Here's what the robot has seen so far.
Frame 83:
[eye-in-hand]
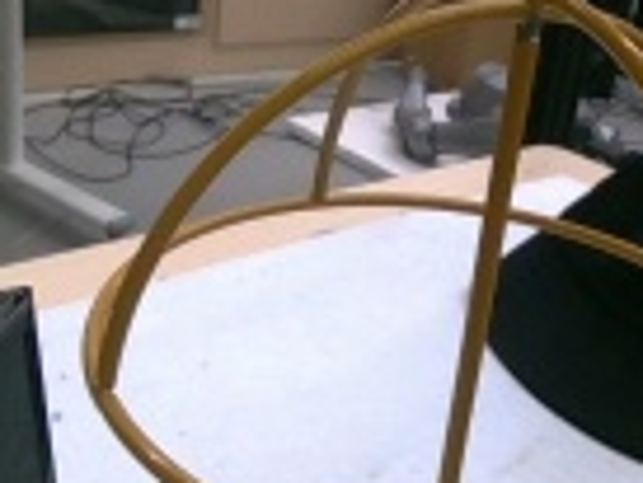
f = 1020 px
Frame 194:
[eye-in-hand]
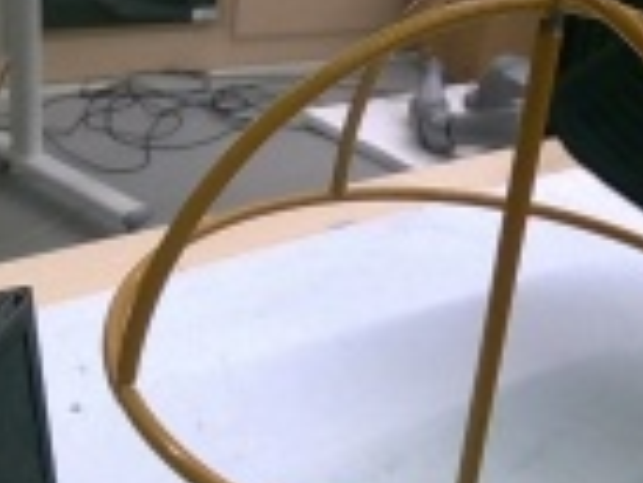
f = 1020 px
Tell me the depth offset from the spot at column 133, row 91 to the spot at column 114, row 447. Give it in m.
Approx. -2.49 m.

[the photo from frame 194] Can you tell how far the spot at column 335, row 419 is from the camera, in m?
Approx. 0.50 m.

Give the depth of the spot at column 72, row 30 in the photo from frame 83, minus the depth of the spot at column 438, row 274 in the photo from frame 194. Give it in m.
2.32 m.

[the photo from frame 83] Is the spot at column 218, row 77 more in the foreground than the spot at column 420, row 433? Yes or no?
No.

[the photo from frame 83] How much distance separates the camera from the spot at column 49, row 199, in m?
Approx. 2.16 m.

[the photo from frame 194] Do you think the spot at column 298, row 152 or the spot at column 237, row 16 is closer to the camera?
The spot at column 298, row 152.

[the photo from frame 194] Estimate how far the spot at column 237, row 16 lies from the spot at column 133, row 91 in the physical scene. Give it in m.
Approx. 0.41 m.

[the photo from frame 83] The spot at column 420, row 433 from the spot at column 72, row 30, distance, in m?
Approx. 2.67 m.

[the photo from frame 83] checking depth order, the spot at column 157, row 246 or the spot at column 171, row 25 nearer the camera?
The spot at column 157, row 246.

